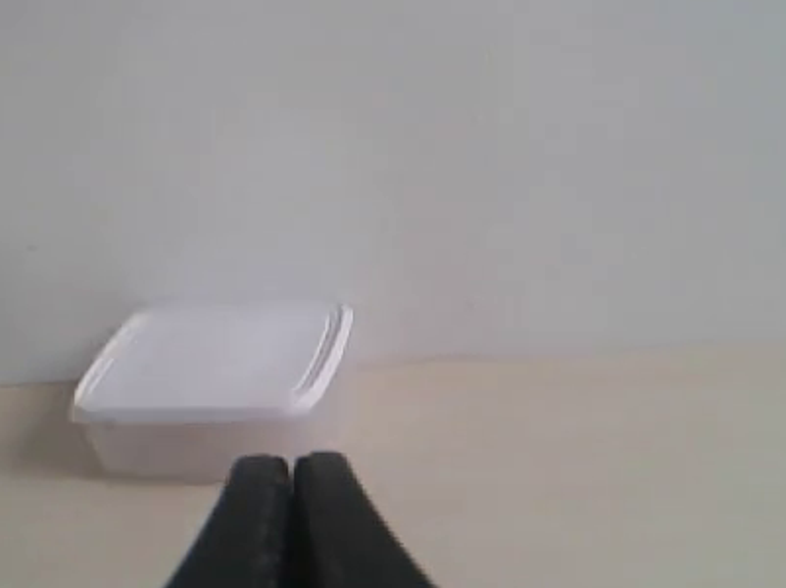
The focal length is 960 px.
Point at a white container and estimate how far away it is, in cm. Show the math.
Position in the image: (193, 389)
Edges: (77, 392), (336, 392)
Span in pixels = 336 - 77 = 259 px
Actual span ~ 18.7 cm
Distance = focal length * actual span / span in pixels = 960 * 18.7 / 259 = 69.3 cm
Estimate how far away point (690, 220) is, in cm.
63.1
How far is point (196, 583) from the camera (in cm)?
8.7
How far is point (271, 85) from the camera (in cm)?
64.7
